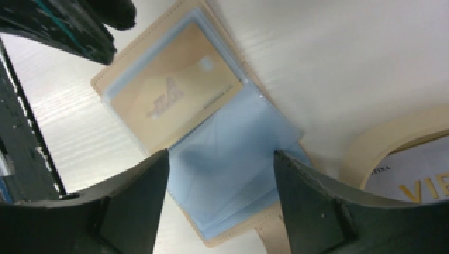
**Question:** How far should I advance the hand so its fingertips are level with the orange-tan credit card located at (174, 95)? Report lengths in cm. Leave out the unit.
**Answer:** 3.5

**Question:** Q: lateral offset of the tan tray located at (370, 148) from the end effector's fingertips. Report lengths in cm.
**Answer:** right by 7.7

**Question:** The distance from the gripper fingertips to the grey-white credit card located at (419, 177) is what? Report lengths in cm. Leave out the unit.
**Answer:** 11.3

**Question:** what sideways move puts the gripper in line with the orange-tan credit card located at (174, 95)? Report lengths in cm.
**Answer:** left by 3.2

